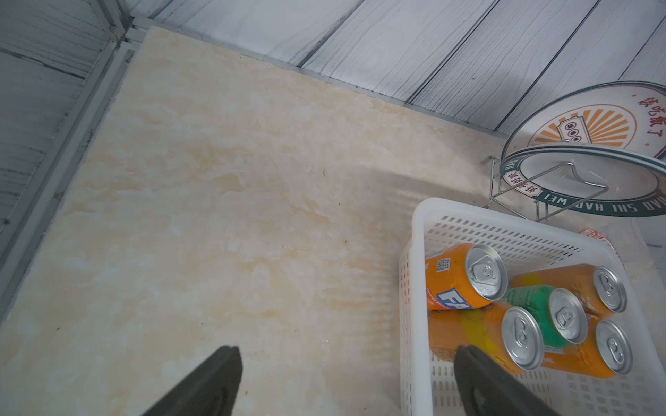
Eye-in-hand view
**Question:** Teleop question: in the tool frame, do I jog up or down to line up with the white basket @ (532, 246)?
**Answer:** Down

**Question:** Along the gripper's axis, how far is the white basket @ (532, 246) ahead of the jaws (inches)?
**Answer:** 8.5 inches

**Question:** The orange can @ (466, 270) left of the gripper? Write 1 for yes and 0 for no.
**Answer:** 0

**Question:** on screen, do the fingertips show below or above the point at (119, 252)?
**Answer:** Below

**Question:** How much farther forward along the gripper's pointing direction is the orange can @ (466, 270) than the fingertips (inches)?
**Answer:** 4.7 inches

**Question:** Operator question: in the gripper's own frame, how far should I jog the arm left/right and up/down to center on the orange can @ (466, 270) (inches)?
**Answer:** Right: 4.9 inches, down: 2.3 inches

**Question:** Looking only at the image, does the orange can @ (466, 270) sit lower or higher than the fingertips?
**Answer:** Higher

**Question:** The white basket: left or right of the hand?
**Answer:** Right

